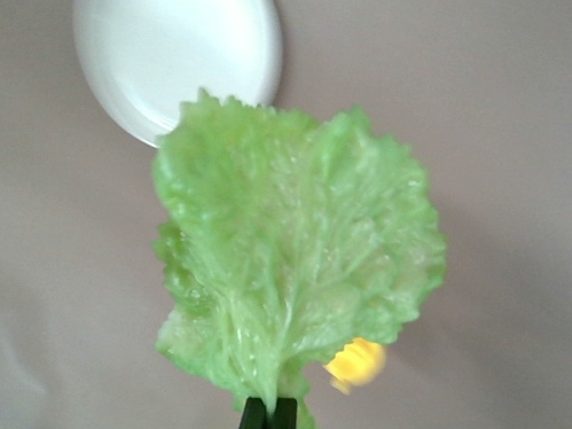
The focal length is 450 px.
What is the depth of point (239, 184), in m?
0.158
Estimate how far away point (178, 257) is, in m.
0.151
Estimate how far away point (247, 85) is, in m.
0.409
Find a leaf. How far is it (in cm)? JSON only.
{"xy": [298, 244], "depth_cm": 15.8}
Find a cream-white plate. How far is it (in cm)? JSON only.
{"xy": [177, 52], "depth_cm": 42.4}
